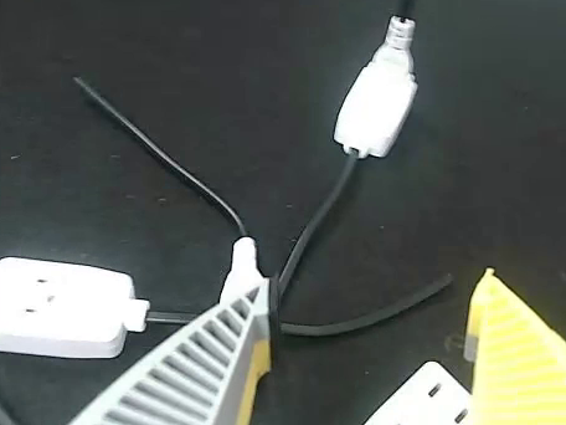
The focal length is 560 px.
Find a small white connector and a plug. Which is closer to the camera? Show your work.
Small white connector: at (377, 101), depth ≈ 28.4 cm
Plug: at (39, 306), depth ≈ 19.8 cm
Compare the depths: 19.8 < 28.4
Closer to the camera: plug
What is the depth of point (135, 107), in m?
0.288
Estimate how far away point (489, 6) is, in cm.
39.1
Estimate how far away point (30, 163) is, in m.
0.259
